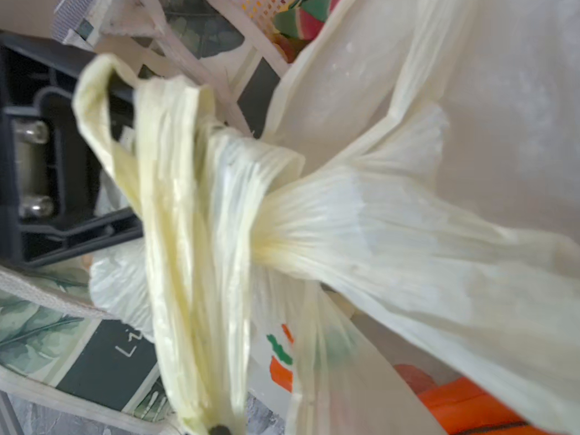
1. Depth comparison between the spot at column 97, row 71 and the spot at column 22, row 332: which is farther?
the spot at column 22, row 332
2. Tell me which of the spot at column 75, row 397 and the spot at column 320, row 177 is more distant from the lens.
the spot at column 75, row 397
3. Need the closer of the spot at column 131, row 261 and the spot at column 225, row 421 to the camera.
the spot at column 225, row 421
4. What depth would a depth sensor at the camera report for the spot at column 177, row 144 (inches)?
3.4 inches
